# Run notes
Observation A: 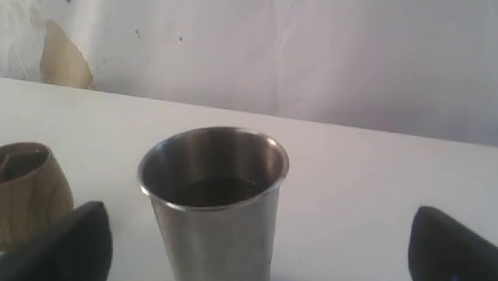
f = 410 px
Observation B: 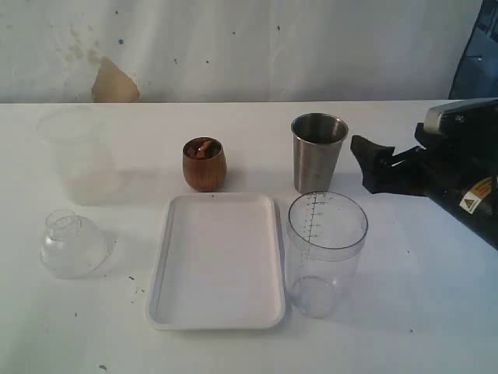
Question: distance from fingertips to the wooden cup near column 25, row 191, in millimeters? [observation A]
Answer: 286 mm

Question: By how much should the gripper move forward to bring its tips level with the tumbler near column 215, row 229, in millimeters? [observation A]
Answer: 84 mm

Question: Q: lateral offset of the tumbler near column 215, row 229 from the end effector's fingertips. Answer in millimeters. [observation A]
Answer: 23 mm left

